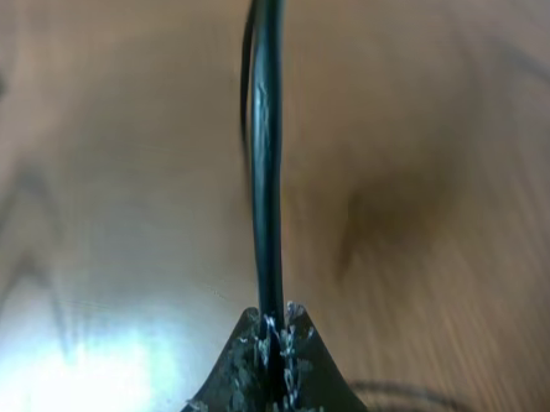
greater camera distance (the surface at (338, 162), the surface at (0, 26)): The surface at (0, 26)
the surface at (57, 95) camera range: 40.7 cm
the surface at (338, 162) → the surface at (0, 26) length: 42.3 cm
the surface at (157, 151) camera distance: 36.9 cm
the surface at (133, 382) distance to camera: 30.3 cm
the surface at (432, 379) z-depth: 28.1 cm
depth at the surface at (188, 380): 29.9 cm
